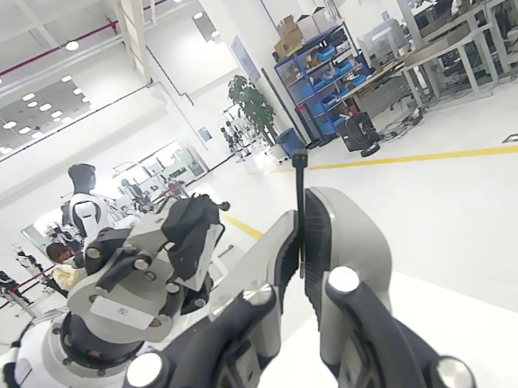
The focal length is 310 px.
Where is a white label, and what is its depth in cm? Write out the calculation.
Position in the image: (104, 307)
Endpoints: (92, 303), (149, 324)
Size in the image = sqrt((149 - 92)^2 + (324 - 303)^2) = 61 px
Physical size ≈ 4.1 cm
Distance = focal length * physical size / size in the image = 310 * 4.1 / 61 = 20.8 cm
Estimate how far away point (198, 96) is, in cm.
780.8
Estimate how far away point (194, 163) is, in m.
7.816
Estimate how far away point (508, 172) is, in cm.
190.3
